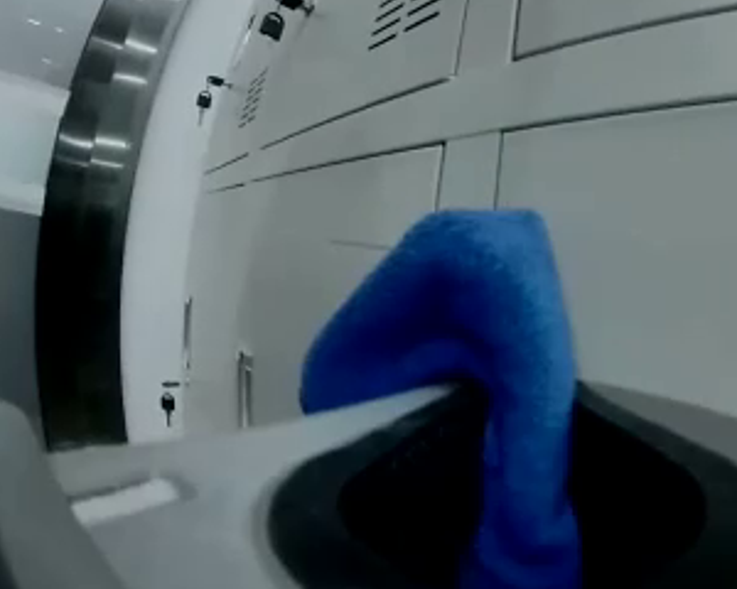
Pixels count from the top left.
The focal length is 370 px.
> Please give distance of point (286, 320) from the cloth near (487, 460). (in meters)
about 0.198 meters
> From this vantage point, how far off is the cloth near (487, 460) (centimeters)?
about 10.1 centimeters
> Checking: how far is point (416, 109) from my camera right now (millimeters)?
about 165 millimeters
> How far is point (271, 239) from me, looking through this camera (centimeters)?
about 30.7 centimeters
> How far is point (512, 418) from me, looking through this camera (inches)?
about 3.6 inches
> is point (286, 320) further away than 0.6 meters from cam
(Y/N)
N
